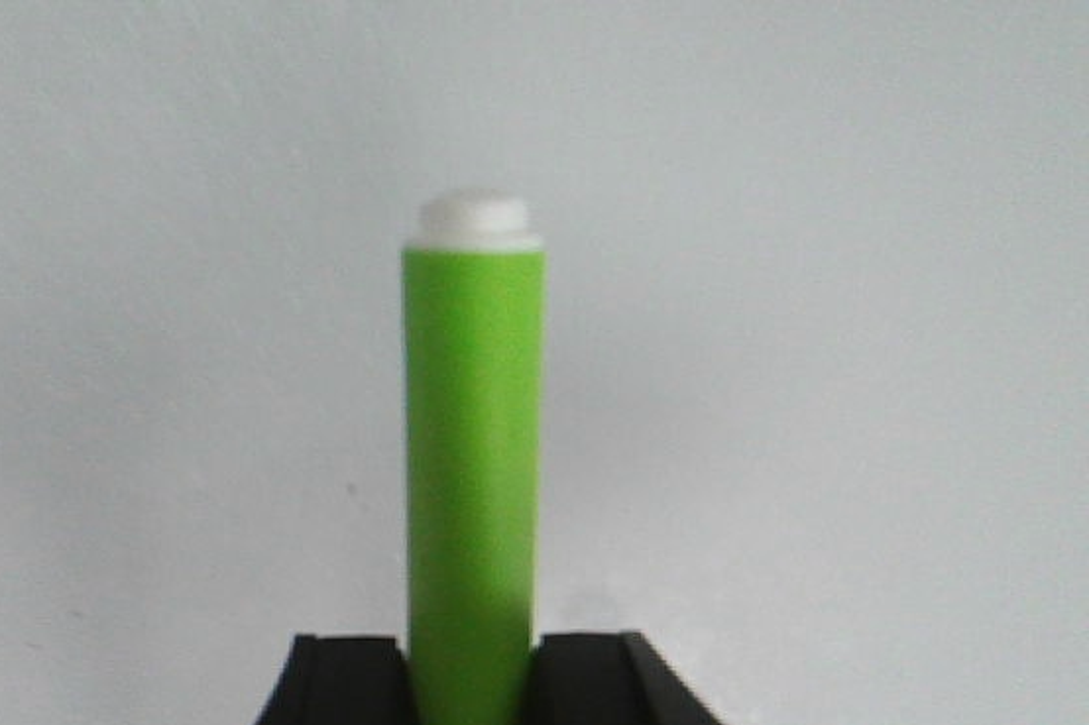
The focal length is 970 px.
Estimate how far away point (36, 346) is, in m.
0.186
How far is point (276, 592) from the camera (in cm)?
19.0
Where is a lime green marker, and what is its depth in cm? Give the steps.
Pixel: (472, 533)
Edges: (407, 568), (535, 568)
Size in pixels = 535 - 407 = 128 px
Actual size ~ 1.3 cm
Depth = focal length * actual size / size in pixels = 970 * 1.3 / 128 = 9.9 cm
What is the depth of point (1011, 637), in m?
0.193
